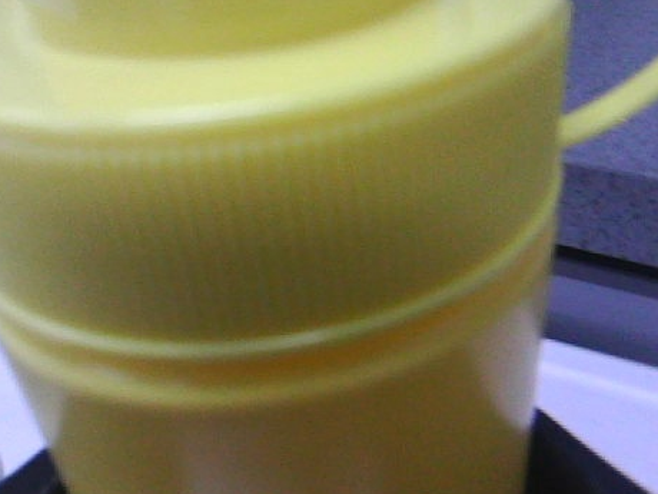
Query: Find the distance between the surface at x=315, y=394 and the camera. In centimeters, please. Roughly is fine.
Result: ~6 cm
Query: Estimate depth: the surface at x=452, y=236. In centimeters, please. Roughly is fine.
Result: ~7 cm
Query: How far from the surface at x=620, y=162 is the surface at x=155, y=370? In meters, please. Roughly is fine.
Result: ~0.26 m
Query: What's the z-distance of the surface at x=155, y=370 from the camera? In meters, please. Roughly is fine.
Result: ~0.06 m
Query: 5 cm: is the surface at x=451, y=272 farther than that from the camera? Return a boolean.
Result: True
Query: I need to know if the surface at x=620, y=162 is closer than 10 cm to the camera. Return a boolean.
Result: False
